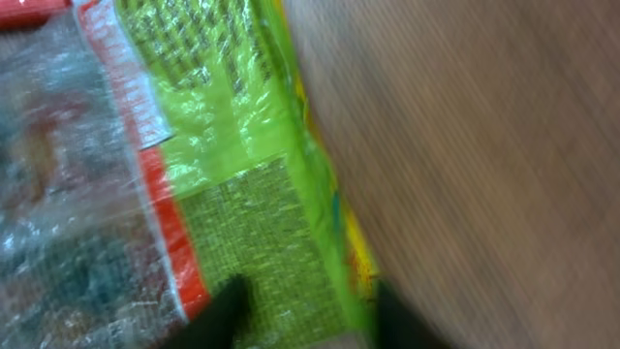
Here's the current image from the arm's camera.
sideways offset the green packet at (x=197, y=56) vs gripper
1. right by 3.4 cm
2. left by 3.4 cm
2.
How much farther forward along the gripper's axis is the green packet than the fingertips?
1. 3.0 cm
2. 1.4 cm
1.
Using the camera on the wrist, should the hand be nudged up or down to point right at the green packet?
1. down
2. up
2.
